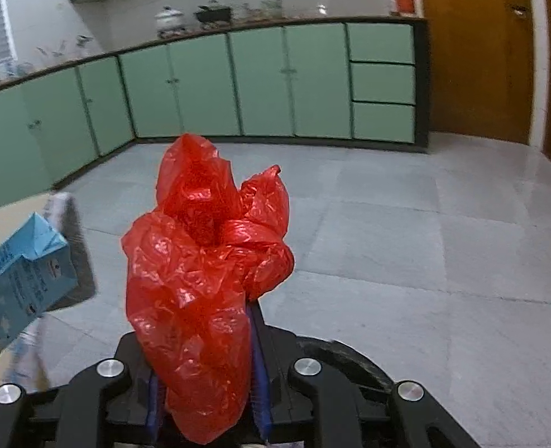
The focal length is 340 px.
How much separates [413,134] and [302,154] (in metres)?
0.675

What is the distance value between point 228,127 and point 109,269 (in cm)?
136.9

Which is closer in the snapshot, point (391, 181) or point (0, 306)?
point (0, 306)

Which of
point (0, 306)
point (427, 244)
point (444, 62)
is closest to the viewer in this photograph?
point (0, 306)

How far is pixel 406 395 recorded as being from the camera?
0.072m

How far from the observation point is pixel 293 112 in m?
2.017

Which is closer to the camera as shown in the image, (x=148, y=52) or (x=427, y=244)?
(x=427, y=244)

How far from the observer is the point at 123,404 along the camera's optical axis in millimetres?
68

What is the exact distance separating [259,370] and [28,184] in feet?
6.899

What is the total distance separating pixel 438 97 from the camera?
2156 millimetres

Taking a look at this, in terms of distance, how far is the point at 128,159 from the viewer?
2.222m

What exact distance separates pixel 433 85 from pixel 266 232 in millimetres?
2506

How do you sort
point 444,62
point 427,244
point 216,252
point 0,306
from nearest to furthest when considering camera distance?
point 216,252 < point 0,306 < point 427,244 < point 444,62

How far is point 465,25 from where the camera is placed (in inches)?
71.42

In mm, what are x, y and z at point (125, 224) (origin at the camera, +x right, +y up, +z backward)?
(-669, -6, -1441)

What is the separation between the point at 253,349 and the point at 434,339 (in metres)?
0.884

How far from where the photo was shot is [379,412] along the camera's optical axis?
0.073m

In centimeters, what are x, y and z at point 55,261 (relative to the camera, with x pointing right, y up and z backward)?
(-13.0, -2.4, -17.4)

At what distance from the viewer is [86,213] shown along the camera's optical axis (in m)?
1.561

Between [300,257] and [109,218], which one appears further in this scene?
[109,218]

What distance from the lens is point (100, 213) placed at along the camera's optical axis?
1.562 m

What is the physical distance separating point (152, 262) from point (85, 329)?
39.94 inches

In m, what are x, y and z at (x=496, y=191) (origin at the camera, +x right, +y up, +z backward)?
(1.110, 0.144, -1.443)
